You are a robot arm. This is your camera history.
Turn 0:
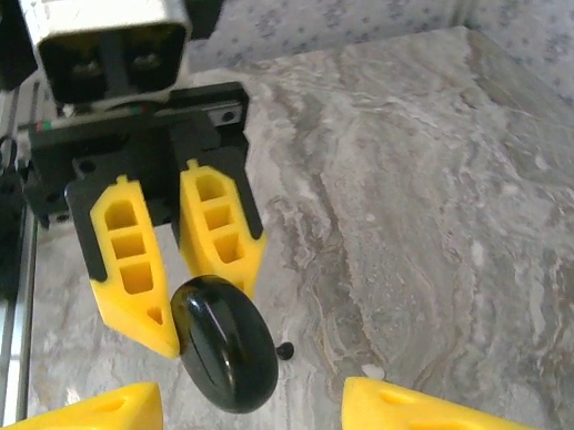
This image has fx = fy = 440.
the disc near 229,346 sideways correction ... left: 0.007 meters
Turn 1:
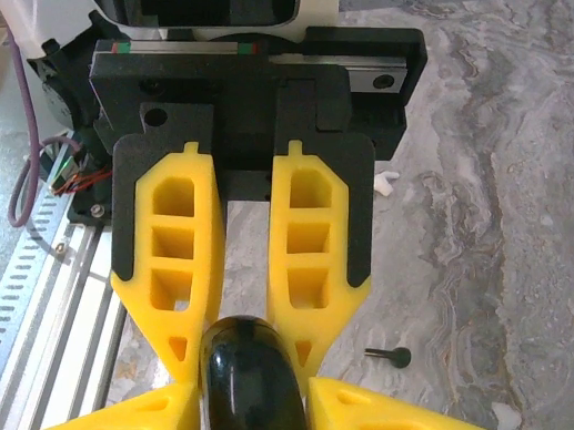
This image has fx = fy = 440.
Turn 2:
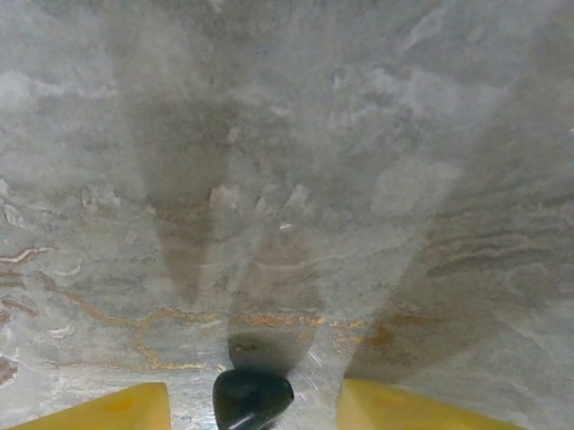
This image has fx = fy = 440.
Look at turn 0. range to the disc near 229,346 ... 0.134 meters
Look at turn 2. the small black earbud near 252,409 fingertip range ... 0.006 meters
